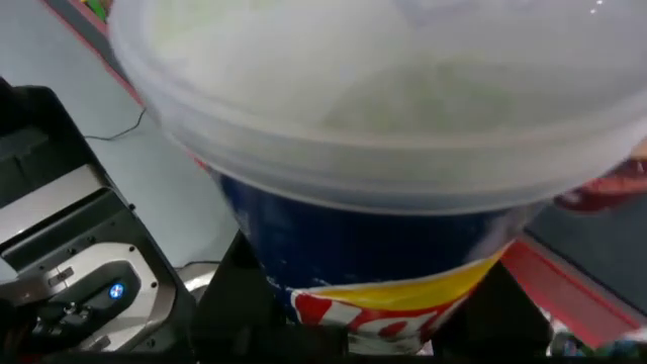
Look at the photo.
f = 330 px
Depth of the surface at (79, 101) from the viewer? Roughly is fine.
About 1.5 metres.
Report the depth value at the surface at (93, 109). Roughly is fine.
About 1.5 metres.
i need the depth for the surface at (219, 210)
Roughly is fine.
About 1.3 metres.
Quick one: depth of the surface at (212, 226)? Roughly is fine.
About 1.2 metres.
Say the depth of the surface at (634, 254). Roughly is fine.
About 0.2 metres.
Find the depth of the surface at (605, 250). Roughly is fine.
About 0.2 metres.
Please give distance of the surface at (605, 250) from the surface at (79, 101). Roughly is fine.
About 1.9 metres.
